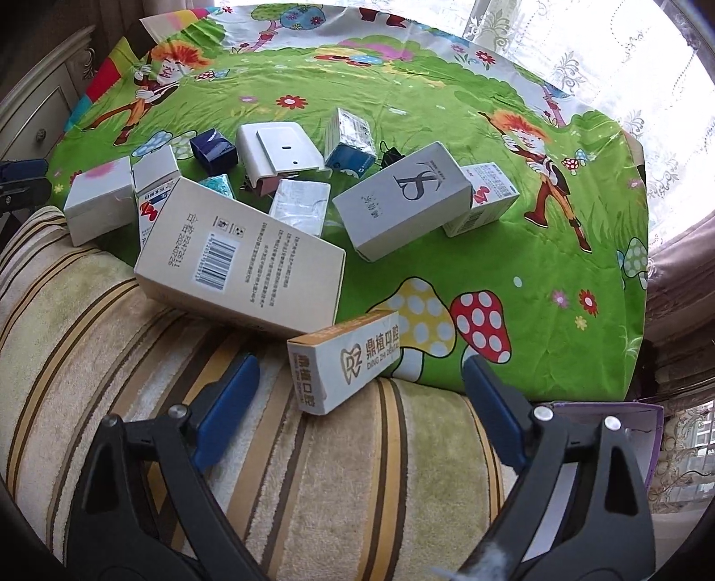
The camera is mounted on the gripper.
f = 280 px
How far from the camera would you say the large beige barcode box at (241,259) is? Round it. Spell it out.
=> eleven centimetres
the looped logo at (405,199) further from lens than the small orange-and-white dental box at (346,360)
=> yes
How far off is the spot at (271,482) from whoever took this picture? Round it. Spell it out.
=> eight centimetres
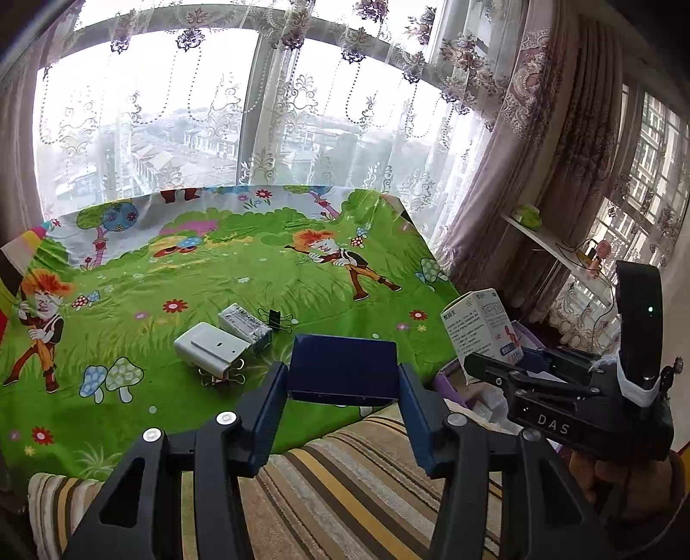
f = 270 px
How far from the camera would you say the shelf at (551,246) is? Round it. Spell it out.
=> eighty-eight centimetres
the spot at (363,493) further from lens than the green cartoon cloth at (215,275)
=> no
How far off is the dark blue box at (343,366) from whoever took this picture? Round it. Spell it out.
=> eleven centimetres
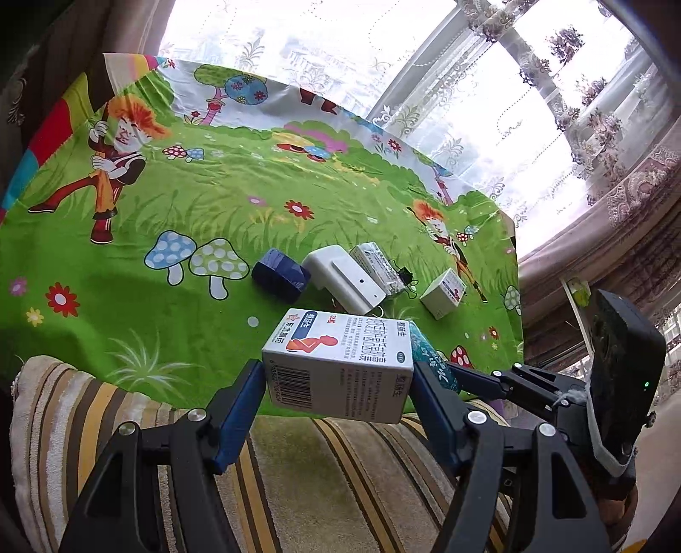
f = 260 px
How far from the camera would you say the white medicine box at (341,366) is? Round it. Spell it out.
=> eleven centimetres
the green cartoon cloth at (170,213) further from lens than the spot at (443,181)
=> no
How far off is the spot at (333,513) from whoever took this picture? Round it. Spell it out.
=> ten centimetres
